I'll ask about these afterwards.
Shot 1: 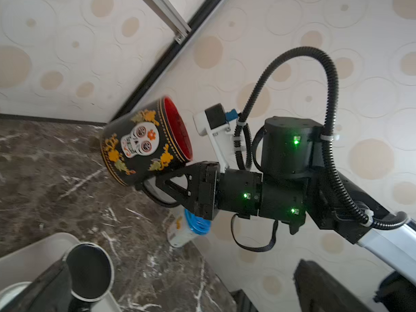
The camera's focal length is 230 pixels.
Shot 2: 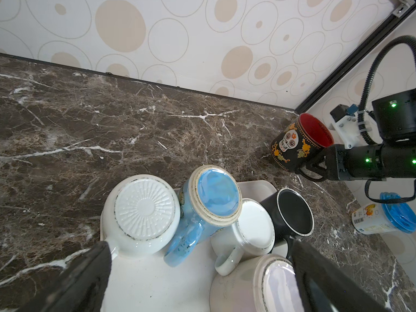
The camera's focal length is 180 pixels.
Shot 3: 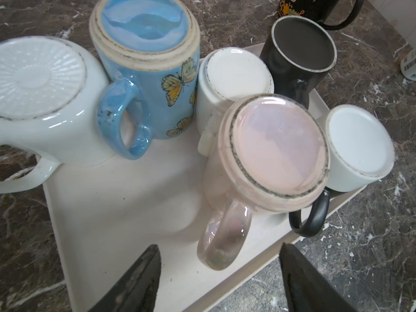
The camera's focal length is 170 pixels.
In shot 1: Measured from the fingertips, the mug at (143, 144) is 22.9 cm away.
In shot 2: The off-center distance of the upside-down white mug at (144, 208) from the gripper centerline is 6.9 cm to the left.
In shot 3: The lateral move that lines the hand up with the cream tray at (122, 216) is 10.5 cm to the left.
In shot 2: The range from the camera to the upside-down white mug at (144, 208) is 22.5 cm.
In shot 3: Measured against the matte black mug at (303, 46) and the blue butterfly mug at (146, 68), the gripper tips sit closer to the blue butterfly mug.
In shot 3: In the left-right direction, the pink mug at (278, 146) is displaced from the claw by 4.0 cm to the right.
